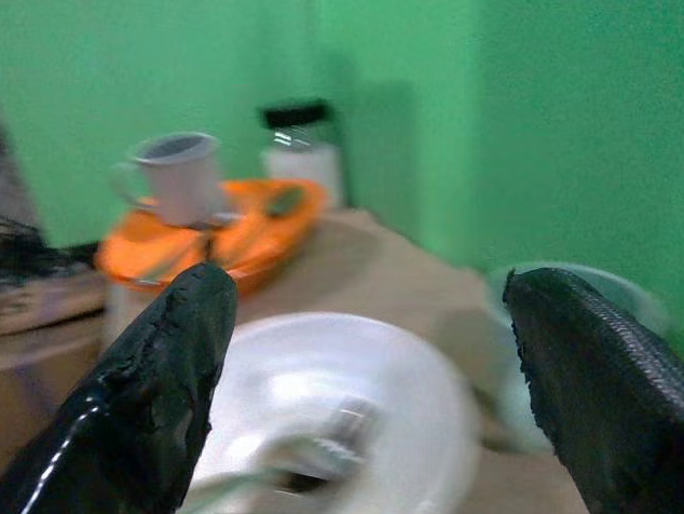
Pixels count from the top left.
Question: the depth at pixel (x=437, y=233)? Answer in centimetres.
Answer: Approx. 42.2 cm.

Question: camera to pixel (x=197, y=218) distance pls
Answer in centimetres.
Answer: Approx. 44.2 cm.

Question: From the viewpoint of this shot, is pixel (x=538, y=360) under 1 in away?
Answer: No.

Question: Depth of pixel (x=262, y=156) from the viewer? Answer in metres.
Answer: Approx. 0.628 m.

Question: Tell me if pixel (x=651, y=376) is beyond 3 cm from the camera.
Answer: Yes.

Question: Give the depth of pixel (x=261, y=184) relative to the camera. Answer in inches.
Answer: Approx. 19.4 in.

